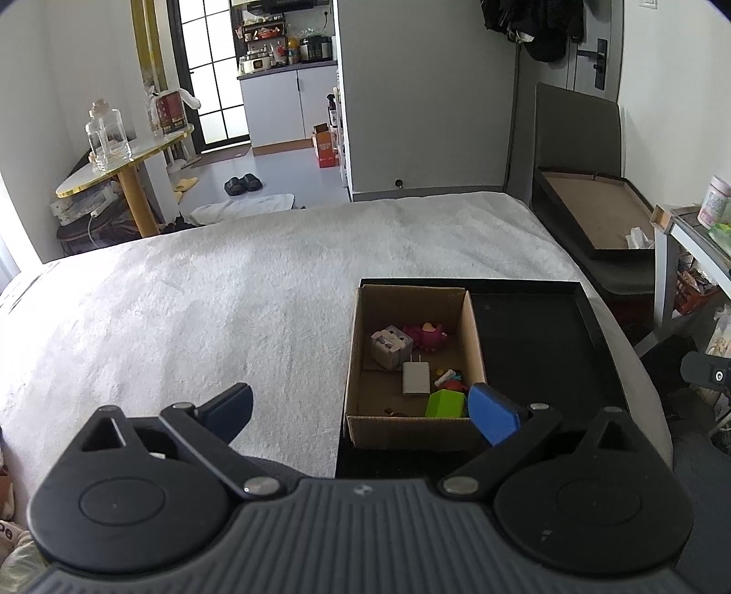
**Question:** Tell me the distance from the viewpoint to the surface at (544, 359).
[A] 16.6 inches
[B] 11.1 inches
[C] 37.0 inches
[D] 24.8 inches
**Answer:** A

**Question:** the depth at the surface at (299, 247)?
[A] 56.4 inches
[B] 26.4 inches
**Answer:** B

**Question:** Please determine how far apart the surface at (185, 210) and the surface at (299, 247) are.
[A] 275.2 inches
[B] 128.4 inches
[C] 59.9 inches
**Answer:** C

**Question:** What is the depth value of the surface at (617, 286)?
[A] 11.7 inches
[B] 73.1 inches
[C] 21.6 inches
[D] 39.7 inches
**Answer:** C

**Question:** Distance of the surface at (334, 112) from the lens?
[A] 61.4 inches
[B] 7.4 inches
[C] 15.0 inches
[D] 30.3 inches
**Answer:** A

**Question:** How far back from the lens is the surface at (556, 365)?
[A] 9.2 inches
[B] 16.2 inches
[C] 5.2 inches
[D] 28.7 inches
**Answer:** B

